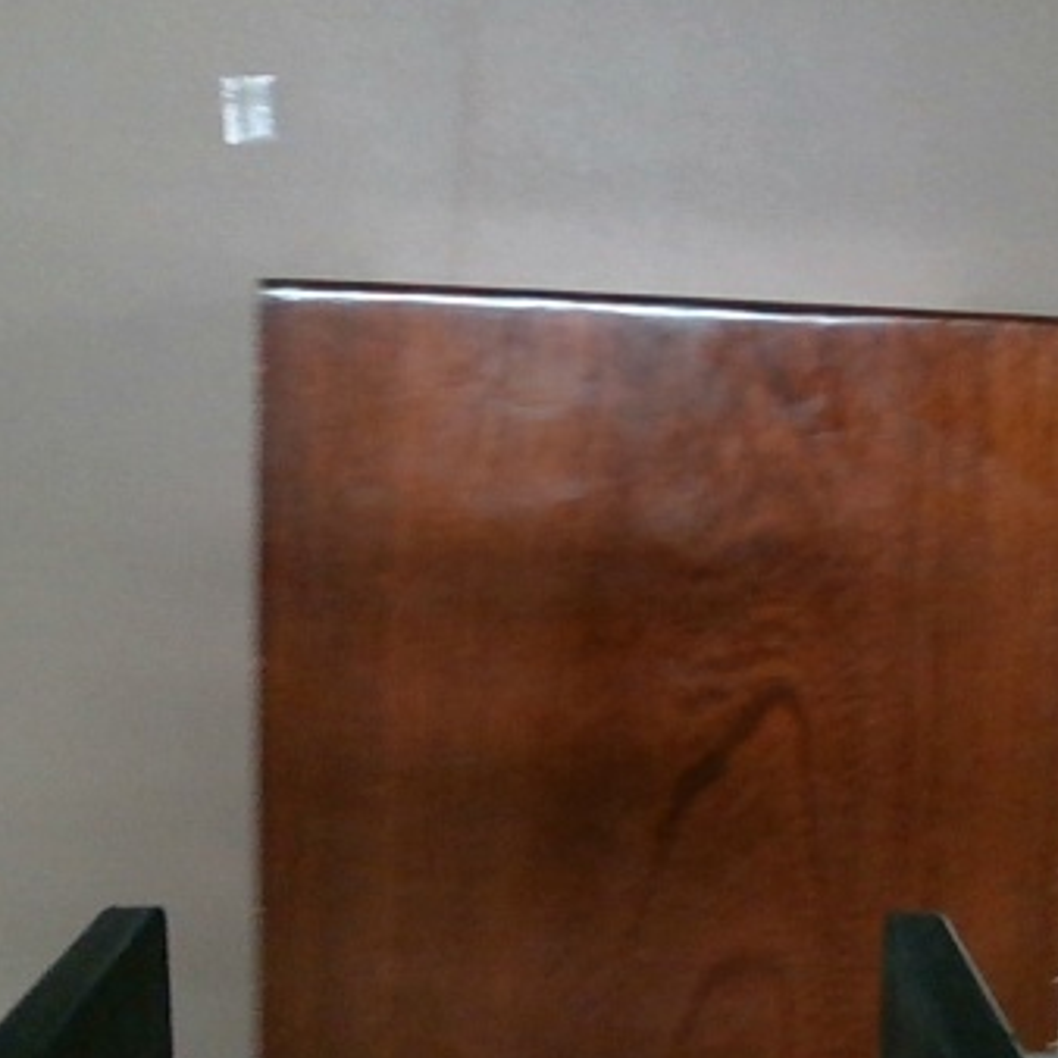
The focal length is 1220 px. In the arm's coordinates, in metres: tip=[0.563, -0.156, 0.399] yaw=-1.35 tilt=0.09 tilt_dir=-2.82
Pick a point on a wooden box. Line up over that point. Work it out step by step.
Wooden box: at (671, 724)
Where the gripper would land: (563, 579)
Error right in the image ~ 0.032 m
Error up in the image ~ -0.046 m
Image right, in the arm's axes = (cos(yaw), sin(yaw)) = (cos(-1.35), sin(-1.35)) = (0.219, -0.976)
Image up, in the arm's axes = (-sin(yaw), cos(yaw)) = (0.976, 0.219)
Move = error right * image right + error up * image up = 0.032 * (0.219, -0.976) + (-0.046) * (0.976, 0.219) = (-0.038, -0.041) m
Target = tip + move = (0.563, -0.156) + (-0.038, -0.041) = (0.525, -0.197) m
Length of the move = sqrt((-0.038)**2 + (-0.041)**2) = 0.056 m
Lined up before moving (within 0.02 m)? 0.056 >= 0.02, so no
